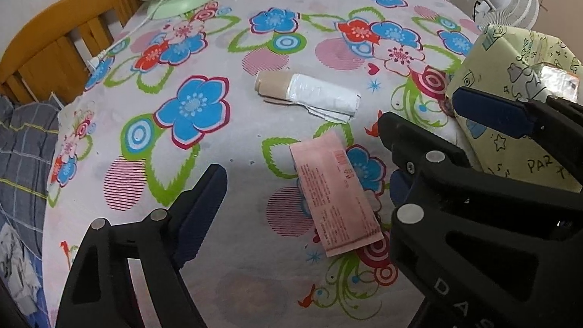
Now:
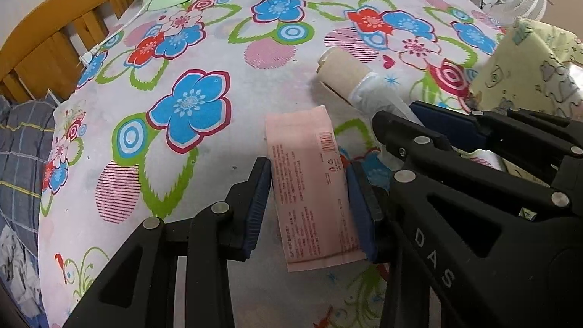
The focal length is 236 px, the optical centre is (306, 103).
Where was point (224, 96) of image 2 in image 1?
[224, 99]
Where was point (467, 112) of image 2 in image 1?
[446, 114]
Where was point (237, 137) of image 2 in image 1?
[235, 134]
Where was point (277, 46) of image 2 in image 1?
[272, 55]
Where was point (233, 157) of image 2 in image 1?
[231, 152]
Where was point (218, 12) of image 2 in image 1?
[218, 23]
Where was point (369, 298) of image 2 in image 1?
[349, 278]
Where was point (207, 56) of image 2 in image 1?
[209, 63]
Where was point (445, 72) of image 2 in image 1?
[427, 78]
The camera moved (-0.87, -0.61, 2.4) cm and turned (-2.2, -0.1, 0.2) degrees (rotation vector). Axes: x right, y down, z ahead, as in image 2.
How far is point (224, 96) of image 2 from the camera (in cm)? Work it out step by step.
In image 1: (224, 99)
Lens distortion: small
Without the rotation = (224, 99) rotated by (2.2, 0.1, -0.2) degrees = (224, 90)
Disparity in y = 90 − 96 = -6 px, too small to triangulate
Depth by eye ≈ 19.9 cm
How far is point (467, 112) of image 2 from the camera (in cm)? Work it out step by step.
In image 1: (446, 114)
Lens distortion: too large to triangulate
Depth by eye ≈ 18.3 cm
